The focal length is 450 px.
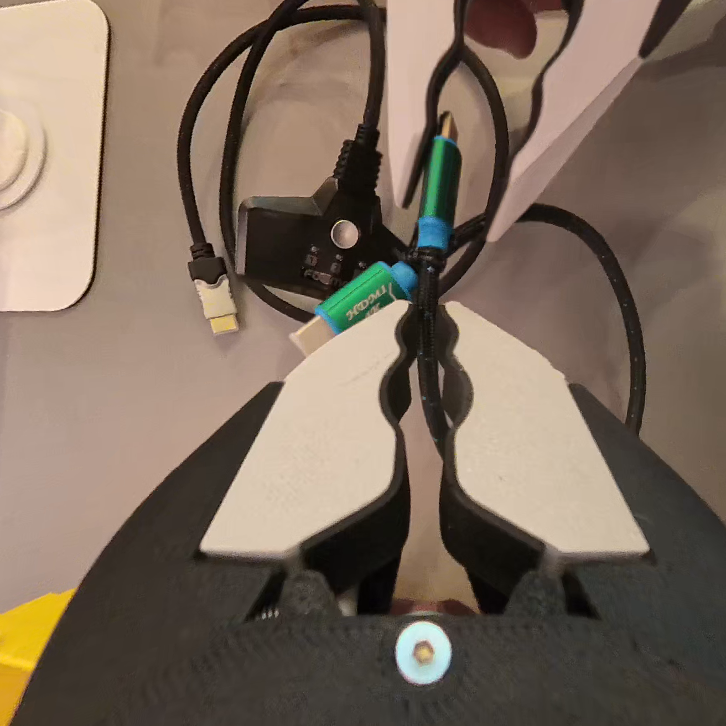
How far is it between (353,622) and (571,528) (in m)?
0.034

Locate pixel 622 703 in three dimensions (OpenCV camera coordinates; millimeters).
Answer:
(27, 34, 43)

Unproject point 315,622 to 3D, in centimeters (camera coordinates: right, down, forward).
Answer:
(-0.4, 3.0, 5.4)

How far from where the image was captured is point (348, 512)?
70 mm

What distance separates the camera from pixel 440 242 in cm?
13.4

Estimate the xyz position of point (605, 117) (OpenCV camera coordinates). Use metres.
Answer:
(0.141, -0.141, 0.230)

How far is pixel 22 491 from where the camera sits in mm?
353

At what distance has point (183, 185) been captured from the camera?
0.289 meters

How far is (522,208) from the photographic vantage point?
138 mm

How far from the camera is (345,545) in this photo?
0.226ft

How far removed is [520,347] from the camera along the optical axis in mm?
101

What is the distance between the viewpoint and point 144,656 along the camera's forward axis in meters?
0.058

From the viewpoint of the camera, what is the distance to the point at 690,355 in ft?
0.706
